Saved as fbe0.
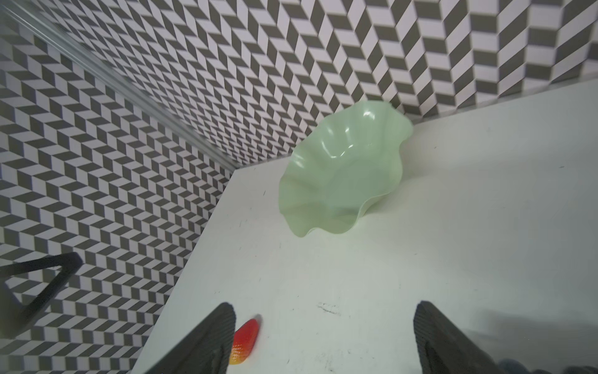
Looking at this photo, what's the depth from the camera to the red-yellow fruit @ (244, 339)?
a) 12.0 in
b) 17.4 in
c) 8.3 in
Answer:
a
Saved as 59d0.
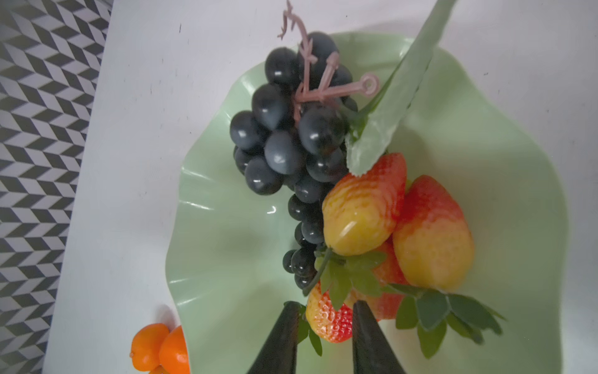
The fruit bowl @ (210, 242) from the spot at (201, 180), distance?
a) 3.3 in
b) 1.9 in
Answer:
b
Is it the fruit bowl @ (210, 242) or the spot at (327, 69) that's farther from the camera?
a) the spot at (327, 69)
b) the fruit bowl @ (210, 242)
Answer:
b
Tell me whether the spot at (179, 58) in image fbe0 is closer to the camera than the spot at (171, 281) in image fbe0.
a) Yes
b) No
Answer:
a
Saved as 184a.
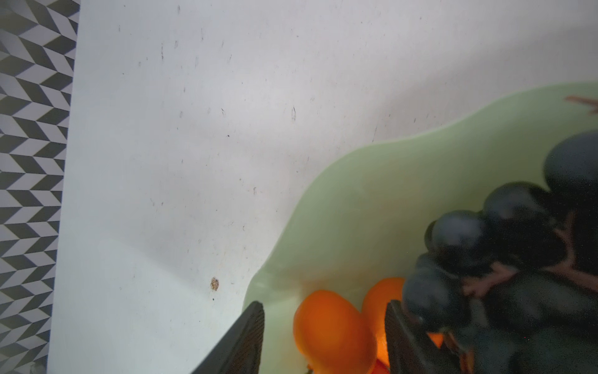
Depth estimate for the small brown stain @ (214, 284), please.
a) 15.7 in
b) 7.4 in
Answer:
b
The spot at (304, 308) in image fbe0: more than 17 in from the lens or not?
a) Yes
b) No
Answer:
b
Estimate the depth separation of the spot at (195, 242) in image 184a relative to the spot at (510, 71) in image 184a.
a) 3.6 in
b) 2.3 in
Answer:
a
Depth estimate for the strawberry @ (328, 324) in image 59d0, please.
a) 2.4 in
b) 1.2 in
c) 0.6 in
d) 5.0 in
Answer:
d
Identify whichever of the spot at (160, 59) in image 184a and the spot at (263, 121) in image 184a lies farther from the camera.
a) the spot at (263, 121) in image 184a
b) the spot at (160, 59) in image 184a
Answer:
b
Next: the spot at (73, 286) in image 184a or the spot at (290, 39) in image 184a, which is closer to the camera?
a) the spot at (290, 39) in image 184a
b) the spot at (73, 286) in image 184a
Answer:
a
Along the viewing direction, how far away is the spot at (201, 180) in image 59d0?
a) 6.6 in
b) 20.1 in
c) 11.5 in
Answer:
a
